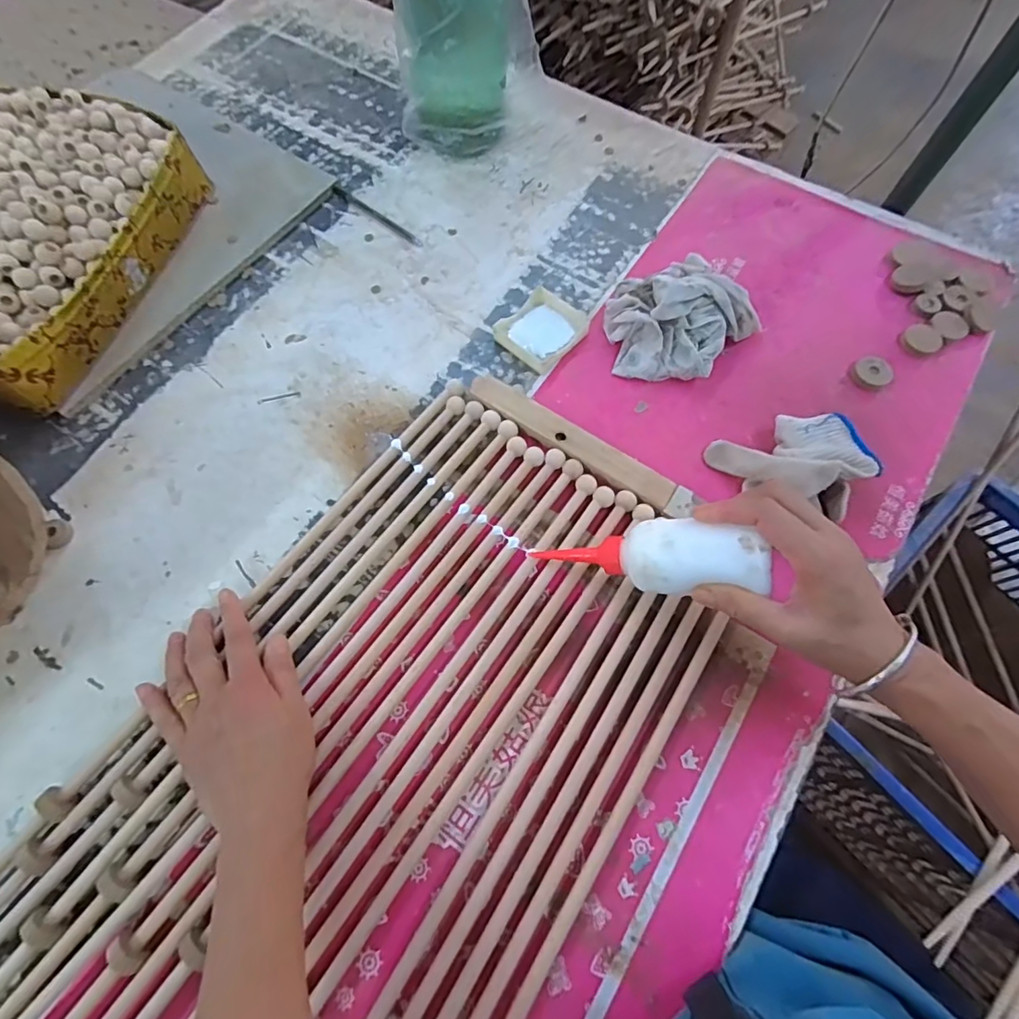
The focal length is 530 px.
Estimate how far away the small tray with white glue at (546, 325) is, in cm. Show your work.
Opposite edges: (566, 302), (513, 355)
Physical size: about 7.8 cm
Size in pixels = sqrt((566 - 513)^2 + (355 - 302)^2) = 75 px
Distance from the camera = focal length * physical size / size in pixels = 530 * 7.8 / 75 = 55.1 cm
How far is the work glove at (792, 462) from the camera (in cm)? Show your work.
Opposite edges: (705, 447), (848, 502)
Physical size: about 13.6 cm
Size in pixels = sqrt((848 - 705)^2 + (502 - 447)^2) = 153 px
Distance from the camera = focal length * physical size / size in pixels = 530 * 13.6 / 153 = 47.1 cm
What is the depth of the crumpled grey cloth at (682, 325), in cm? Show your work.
Opposite edges: (602, 324), (760, 324)
Physical size: about 15.5 cm
Size in pixels = 760 - 602 = 158 px
Distance from the camera = focal length * physical size / size in pixels = 530 * 15.5 / 158 = 52.0 cm
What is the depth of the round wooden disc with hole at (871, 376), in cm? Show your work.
Opposite edges: (848, 373), (894, 373)
Physical size: about 4.5 cm
Size in pixels = 894 - 848 = 46 px
Distance from the camera = focal length * physical size / size in pixels = 530 * 4.5 / 46 = 51.8 cm
